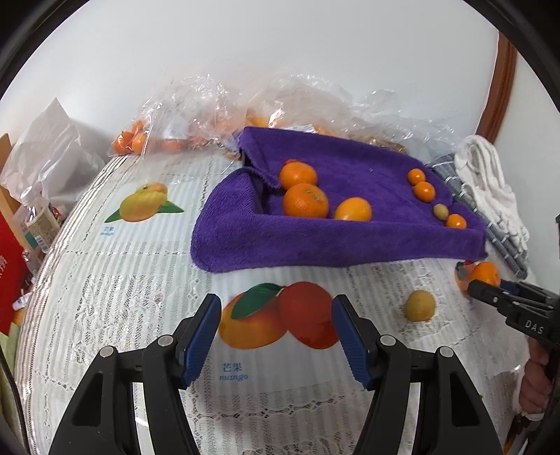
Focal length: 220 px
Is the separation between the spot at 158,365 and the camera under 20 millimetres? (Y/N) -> N
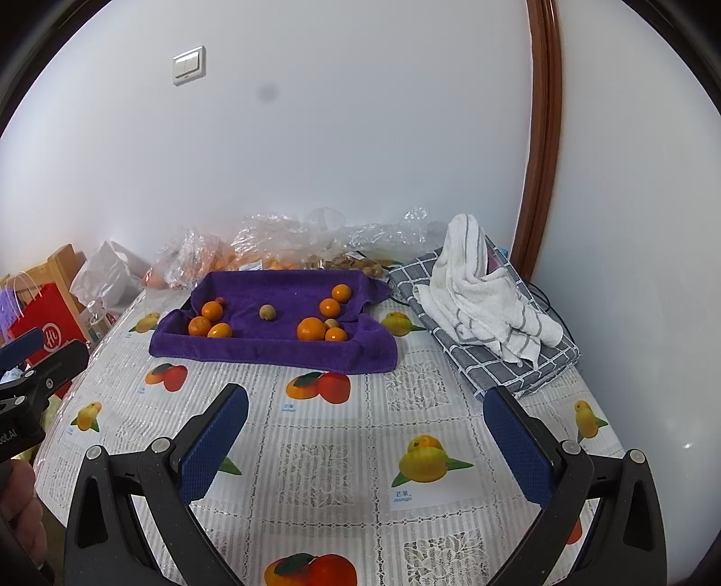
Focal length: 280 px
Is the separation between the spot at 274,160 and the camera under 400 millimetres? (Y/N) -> N
